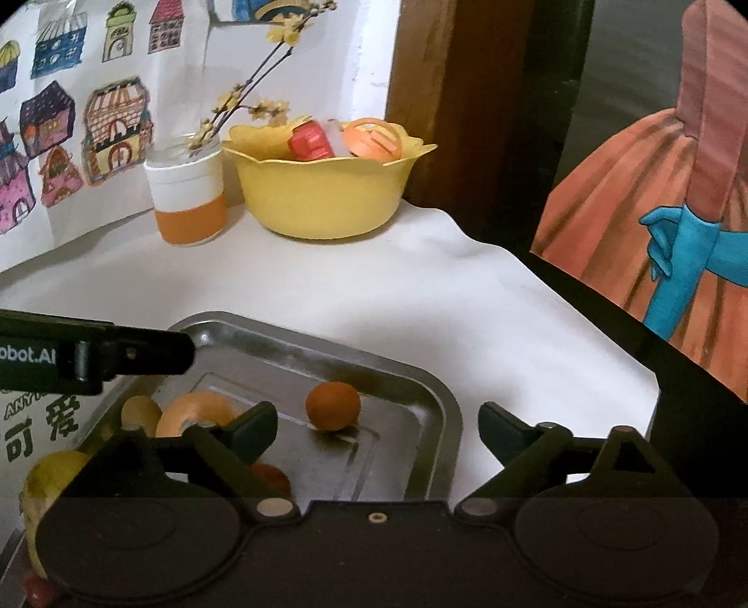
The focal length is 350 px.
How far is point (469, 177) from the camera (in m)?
0.493
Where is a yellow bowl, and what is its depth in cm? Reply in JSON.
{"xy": [331, 197], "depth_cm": 28.8}
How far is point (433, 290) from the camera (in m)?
0.312
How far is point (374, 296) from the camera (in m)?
0.296
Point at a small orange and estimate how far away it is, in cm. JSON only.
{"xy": [333, 404], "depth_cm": 18.1}
